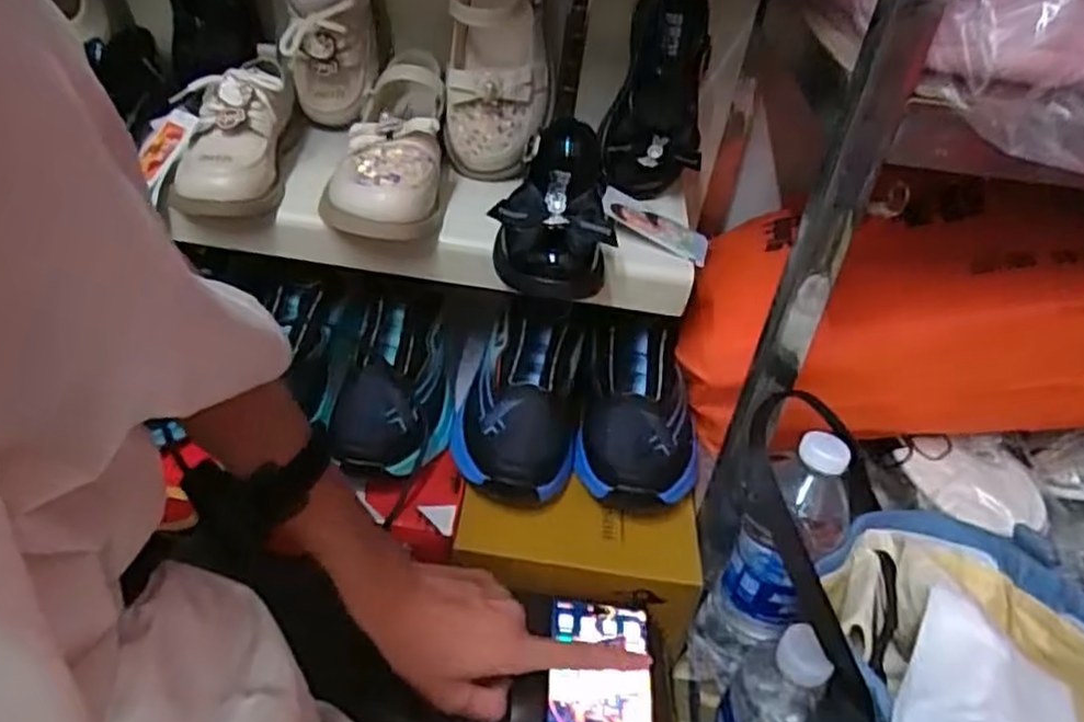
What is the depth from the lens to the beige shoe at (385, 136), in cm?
61.6
